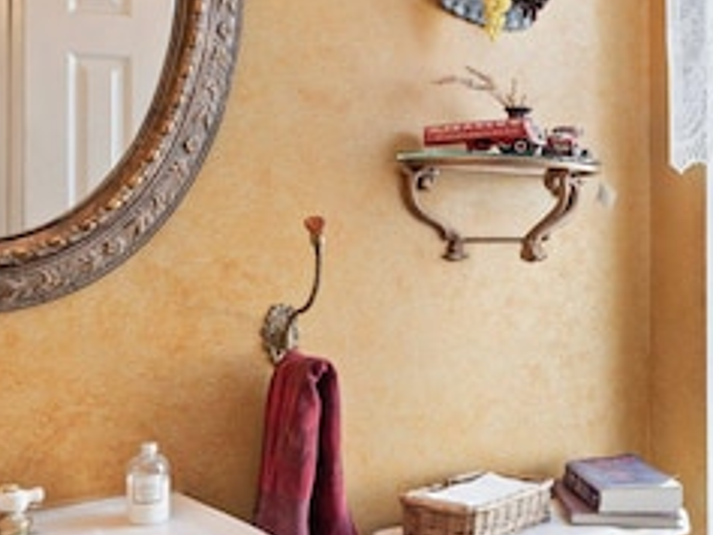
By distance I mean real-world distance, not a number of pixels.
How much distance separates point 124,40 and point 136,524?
0.69 m

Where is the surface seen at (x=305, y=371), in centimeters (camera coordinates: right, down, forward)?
(-7, 16, 132)

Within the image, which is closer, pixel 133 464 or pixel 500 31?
pixel 133 464

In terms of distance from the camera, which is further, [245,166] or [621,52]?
[621,52]

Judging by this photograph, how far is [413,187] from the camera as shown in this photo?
1534 mm

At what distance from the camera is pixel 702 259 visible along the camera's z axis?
5.45ft

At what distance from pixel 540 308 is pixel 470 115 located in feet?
1.31

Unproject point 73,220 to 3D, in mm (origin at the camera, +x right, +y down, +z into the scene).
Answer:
(-382, -65, 1281)

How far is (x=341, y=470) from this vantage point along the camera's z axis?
1.35 m

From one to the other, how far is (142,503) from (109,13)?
704 millimetres

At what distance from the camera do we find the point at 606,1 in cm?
175

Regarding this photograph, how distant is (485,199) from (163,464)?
74 cm

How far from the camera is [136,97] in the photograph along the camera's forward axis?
1.34 meters

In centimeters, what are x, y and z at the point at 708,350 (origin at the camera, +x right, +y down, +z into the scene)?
(71, 17, 165)

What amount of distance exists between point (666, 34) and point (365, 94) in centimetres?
67

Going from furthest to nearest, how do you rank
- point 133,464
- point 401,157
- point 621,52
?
point 621,52 > point 401,157 > point 133,464

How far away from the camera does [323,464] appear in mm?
1341

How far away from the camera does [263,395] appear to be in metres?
1.41

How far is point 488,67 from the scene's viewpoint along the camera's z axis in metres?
1.62

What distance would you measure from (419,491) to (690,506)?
61cm

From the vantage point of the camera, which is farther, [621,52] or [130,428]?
[621,52]

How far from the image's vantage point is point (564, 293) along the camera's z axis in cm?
170

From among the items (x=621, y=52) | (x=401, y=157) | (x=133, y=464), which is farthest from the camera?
(x=621, y=52)
